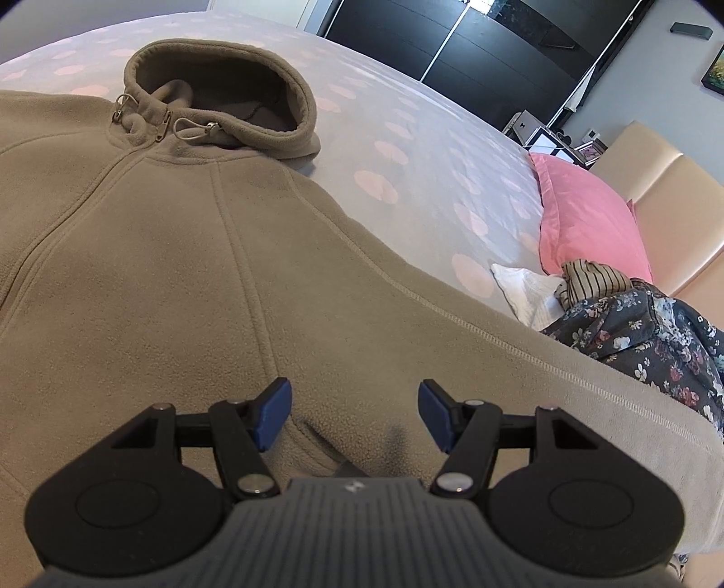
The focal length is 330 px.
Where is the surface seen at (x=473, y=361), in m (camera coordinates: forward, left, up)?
(0.246, -0.089, -0.043)

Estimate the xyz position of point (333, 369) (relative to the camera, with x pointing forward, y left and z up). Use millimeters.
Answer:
(209, 14, -40)

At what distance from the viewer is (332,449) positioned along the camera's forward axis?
0.190m

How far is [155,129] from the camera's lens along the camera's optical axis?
0.280 m

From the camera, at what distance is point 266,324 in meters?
0.215

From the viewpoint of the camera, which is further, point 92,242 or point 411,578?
point 92,242

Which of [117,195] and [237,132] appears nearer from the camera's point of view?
[117,195]

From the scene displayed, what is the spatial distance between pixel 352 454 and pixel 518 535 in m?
0.153

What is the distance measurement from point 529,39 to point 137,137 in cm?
231.2

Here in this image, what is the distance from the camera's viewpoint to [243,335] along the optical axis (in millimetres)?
205

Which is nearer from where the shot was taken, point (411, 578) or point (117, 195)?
point (411, 578)

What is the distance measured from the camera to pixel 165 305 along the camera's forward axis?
19.6 centimetres

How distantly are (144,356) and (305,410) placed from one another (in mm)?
104

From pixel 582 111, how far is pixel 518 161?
4.279 ft

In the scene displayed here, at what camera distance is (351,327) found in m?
0.240

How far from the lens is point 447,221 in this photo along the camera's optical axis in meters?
0.492

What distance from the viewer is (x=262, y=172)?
0.991ft
